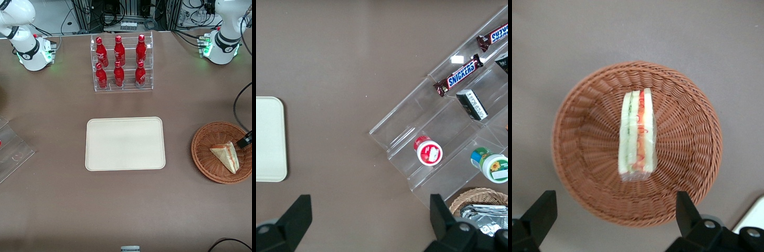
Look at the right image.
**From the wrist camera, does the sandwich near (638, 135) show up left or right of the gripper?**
right

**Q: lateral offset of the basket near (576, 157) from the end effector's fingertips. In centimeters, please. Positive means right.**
-9.5

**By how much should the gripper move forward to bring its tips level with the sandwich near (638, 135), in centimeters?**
13.4

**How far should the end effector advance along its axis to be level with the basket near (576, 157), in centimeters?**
22.7

